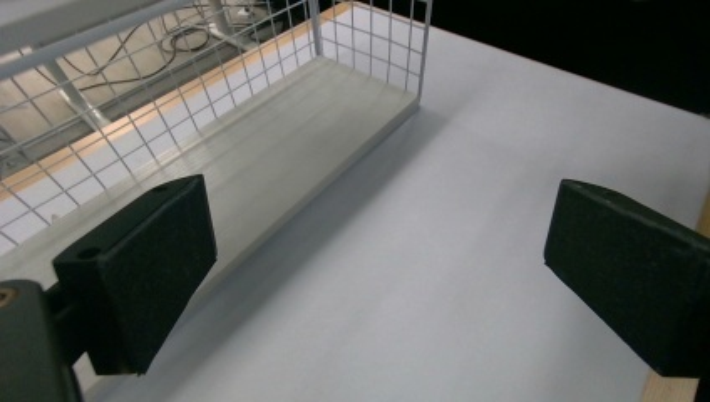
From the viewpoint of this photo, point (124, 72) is 166 centimeters away.
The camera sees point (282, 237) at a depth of 31 centimeters.
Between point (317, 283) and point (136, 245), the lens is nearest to point (136, 245).
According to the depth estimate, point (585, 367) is 24 centimeters from the camera.
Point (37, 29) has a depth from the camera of 13 centimeters.
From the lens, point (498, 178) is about 34 centimeters away.
